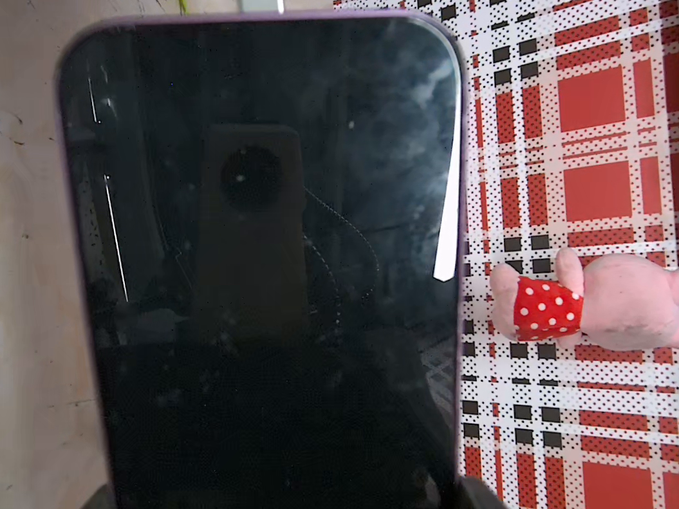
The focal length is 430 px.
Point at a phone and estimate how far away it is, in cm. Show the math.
Pixel: (262, 141)
Edges: (89, 338), (458, 338)
Size in pixels = 458 - 89 = 369 px
Physical size ≈ 7.3 cm
Distance from the camera = focal length * physical size / size in pixels = 430 * 7.3 / 369 = 8.5 cm
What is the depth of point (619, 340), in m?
0.480
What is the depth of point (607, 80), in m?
0.566
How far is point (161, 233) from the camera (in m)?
0.082
